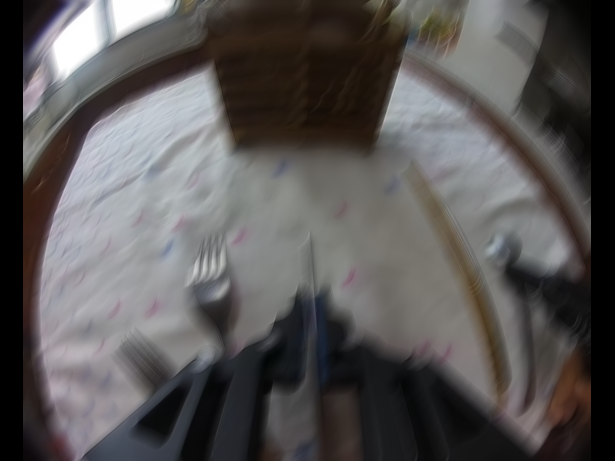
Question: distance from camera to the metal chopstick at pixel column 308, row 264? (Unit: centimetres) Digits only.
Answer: 13.9

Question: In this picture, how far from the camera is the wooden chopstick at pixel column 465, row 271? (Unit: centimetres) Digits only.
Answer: 14.0

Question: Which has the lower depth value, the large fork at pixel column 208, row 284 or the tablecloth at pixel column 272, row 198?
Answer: large fork

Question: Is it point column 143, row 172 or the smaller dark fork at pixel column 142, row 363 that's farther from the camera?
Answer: point column 143, row 172

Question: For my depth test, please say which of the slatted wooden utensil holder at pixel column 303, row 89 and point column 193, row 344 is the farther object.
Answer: slatted wooden utensil holder at pixel column 303, row 89

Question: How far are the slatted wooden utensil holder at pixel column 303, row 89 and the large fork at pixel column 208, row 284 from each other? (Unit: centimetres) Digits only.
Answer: 15.9

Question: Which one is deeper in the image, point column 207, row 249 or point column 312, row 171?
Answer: point column 312, row 171

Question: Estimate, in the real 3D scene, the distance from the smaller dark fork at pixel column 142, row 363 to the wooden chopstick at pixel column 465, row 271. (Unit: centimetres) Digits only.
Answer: 23.9

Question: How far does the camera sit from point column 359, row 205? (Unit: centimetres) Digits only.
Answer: 16.4

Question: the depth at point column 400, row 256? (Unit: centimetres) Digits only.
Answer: 14.5

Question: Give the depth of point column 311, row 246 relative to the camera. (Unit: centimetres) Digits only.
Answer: 14.5

